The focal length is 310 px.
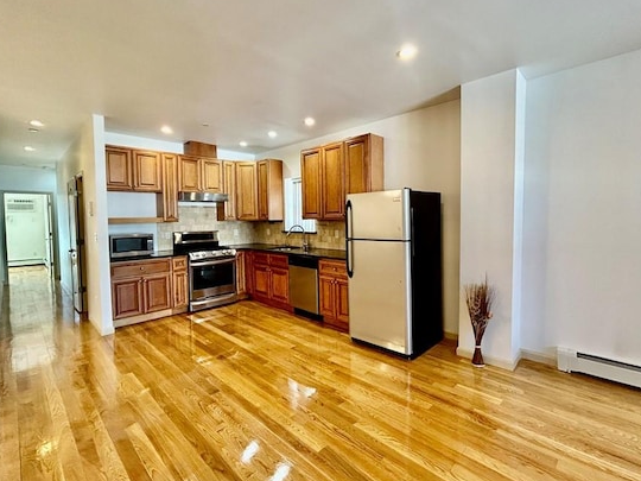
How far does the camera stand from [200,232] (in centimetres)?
549

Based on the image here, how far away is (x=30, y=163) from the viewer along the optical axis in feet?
23.4

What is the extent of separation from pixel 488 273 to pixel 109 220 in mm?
4854

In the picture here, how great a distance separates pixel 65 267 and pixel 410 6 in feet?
25.3

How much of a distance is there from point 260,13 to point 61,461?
2927 mm

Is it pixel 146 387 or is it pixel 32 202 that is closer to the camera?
pixel 146 387

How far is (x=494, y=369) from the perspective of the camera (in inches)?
113

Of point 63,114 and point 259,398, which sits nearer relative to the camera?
point 259,398

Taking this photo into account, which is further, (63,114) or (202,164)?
(202,164)

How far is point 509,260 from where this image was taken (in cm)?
283

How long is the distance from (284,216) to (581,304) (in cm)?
427

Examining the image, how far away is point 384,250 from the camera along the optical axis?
10.6ft

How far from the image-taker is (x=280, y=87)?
303 cm

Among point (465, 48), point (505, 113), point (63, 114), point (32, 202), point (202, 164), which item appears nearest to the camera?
point (465, 48)

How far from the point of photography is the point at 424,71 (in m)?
2.71

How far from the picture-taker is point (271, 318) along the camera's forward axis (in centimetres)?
449

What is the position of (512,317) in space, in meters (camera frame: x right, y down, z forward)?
(1.74, 0.70, 2.84)

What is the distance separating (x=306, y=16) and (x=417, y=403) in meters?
2.79

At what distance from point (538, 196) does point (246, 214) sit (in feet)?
14.3

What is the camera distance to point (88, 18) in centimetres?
194

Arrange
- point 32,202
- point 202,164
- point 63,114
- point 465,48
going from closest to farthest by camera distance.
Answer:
point 465,48 → point 63,114 → point 202,164 → point 32,202

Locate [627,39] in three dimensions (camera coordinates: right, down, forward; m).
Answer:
(2.27, -1.49, 2.24)

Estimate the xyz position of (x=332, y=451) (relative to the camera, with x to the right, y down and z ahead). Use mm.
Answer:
(77, 1267, 1928)
